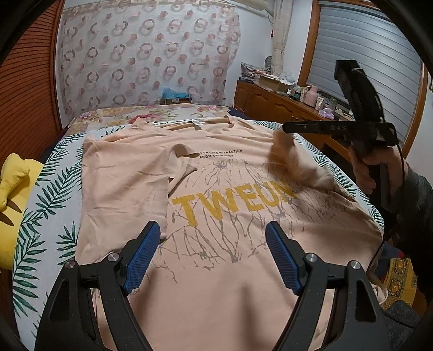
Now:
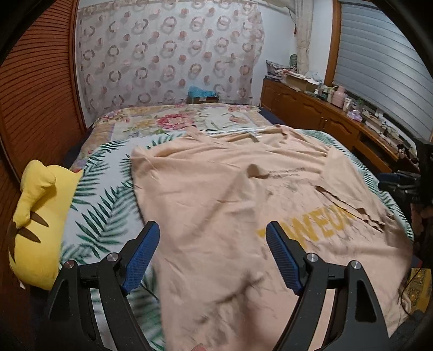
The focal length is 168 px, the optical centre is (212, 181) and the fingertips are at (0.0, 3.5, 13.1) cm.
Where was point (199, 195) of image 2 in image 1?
[127, 169]
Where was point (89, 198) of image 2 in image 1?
[49, 176]
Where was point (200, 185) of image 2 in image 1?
[131, 162]
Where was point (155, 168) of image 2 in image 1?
[99, 150]
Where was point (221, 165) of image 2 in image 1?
[154, 146]
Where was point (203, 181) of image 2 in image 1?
[134, 159]
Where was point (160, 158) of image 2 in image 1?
[104, 142]
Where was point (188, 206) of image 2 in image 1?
[115, 177]
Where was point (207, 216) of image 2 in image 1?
[127, 184]
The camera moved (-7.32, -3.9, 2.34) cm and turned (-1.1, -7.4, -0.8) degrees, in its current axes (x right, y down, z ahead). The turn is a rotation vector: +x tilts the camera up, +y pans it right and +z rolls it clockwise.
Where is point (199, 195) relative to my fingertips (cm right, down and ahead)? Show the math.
In image 1: (127, 169)
Lens distortion: too large to triangulate
Estimated depth ≈ 19.8 cm
Right of the camera = (x − centre x) × depth ÷ focal length = (199 − 212) × 19.8 ÷ 168 = -1.5 cm
Down from the camera = (y − centre y) × depth ÷ focal length = (195 − 181) × 19.8 ÷ 168 = 1.6 cm
Offset = (right, down, depth) − fingertips = (-1.5, 1.6, 19.8) − (0.0, 3.5, 13.1) = (-1.5, -1.9, 6.7) cm
Would the fingertips close on that exact spot? no
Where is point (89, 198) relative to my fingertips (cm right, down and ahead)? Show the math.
In image 1: (49, 176)
Lens distortion: too large to triangulate
Estimated depth ≈ 18.7 cm
Right of the camera ≈ -17.2 cm
Down from the camera ≈ 2.4 cm
Offset = (right, down, depth) − fingertips = (-17.2, 2.4, 18.7) − (0.0, 3.5, 13.1) = (-17.2, -1.1, 5.6) cm
Would the fingertips close on that exact spot? no
